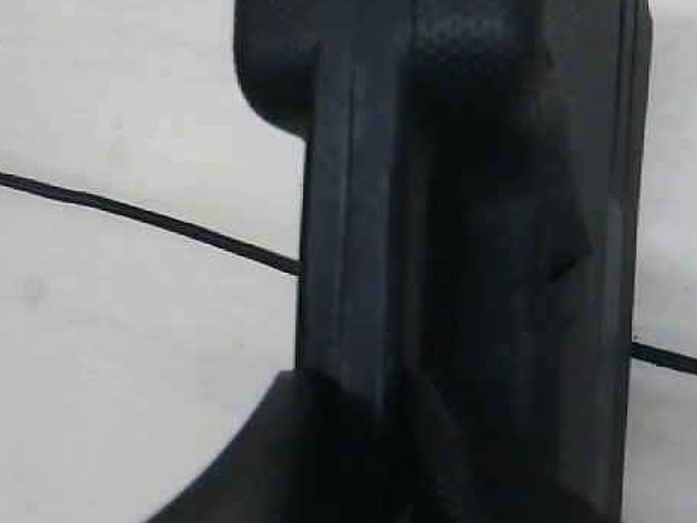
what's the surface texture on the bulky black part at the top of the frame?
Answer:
It has a pebbled, bumpy texture.
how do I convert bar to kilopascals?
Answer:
Multiply the bar value by 100 to get kilopascals.
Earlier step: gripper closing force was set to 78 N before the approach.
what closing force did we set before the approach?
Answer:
78 N
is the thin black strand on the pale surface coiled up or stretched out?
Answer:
stretched out
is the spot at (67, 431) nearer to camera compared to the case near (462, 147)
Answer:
no
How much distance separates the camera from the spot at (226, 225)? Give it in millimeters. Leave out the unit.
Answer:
344
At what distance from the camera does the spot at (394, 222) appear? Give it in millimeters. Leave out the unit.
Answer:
103
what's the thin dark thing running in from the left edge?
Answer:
a black cord
